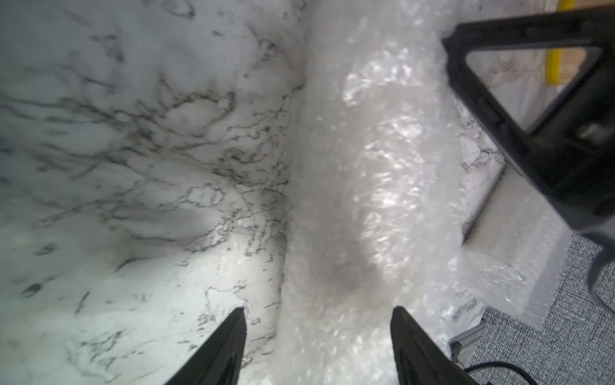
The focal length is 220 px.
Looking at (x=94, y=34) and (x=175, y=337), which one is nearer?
(x=94, y=34)

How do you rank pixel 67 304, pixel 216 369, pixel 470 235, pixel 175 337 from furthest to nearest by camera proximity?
pixel 470 235, pixel 175 337, pixel 67 304, pixel 216 369

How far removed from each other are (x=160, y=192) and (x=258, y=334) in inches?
4.48

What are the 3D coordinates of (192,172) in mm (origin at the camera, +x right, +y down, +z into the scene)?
(-56, -10, 101)

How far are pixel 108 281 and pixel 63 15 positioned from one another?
0.307 ft

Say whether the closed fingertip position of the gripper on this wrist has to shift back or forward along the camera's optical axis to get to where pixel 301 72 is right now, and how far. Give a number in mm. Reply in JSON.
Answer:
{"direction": "forward", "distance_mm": 20}

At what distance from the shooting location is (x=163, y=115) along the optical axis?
8.9 cm

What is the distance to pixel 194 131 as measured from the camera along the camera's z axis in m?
0.096

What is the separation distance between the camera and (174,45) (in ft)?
0.278

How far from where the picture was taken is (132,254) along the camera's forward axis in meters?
0.097

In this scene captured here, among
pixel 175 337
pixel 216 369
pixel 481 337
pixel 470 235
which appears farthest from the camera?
pixel 481 337

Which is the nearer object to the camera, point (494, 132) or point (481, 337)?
point (494, 132)

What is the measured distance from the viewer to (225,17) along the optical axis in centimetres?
9.1

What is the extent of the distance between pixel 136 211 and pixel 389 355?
0.141 meters

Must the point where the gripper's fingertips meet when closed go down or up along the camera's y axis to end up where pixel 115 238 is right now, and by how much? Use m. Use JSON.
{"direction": "up", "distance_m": 0.033}

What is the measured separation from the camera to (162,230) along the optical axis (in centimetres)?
10.1

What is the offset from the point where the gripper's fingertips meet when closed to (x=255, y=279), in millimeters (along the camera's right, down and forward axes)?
(-37, 0, 43)

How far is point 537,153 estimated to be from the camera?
0.083m

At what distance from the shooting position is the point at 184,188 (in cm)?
10.1

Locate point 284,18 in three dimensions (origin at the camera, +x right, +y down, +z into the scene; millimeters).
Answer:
(-13, -80, 103)

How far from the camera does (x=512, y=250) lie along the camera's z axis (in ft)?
0.905

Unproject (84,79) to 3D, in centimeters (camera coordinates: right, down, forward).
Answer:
(-7.9, -3.7, 7.4)

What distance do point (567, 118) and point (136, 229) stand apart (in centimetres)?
17.6

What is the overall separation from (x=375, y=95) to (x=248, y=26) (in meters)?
0.065

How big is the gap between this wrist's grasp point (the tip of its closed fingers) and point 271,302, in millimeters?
66

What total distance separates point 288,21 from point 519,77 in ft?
1.089
